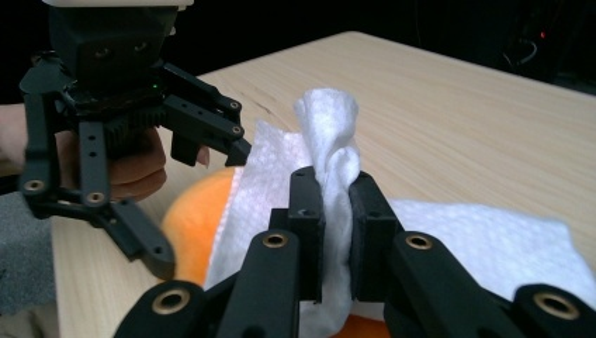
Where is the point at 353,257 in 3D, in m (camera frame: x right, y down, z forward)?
(0.015, 0.023, 0.081)

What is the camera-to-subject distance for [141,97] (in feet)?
0.57

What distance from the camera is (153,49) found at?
17.3 centimetres

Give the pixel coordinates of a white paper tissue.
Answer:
(331, 169)

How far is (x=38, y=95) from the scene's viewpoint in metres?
0.15

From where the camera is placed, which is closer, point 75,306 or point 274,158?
point 274,158

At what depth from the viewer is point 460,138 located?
340mm

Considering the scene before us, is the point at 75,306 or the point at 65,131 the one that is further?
the point at 75,306

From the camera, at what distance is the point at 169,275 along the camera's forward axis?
0.12m

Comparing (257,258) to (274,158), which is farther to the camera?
(274,158)

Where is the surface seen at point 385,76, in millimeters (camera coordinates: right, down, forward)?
(138, -144, 479)

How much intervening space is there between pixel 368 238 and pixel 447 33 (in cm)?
168.0

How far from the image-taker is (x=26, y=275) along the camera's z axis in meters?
1.01

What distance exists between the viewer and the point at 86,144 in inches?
5.84

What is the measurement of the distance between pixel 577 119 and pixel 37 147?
1.630 ft

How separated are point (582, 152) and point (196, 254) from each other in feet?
1.25

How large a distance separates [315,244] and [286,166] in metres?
0.06

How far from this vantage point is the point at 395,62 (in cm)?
52.4
